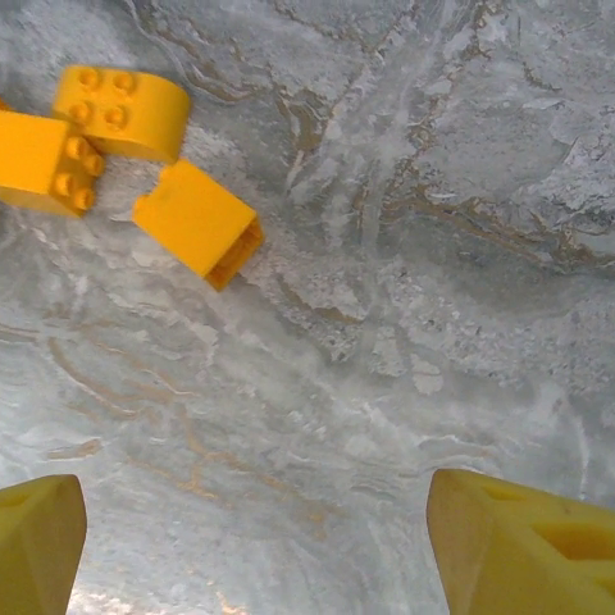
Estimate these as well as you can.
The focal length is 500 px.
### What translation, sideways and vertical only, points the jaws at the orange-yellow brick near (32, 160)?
8.8 centimeters to the left and 4.0 centimeters up, roughly.

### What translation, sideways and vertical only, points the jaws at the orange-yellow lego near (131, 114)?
5.2 centimeters to the left and 5.6 centimeters up, roughly.

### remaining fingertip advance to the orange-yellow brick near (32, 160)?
Looks like 13.7 centimeters.

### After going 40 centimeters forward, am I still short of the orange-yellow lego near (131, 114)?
No

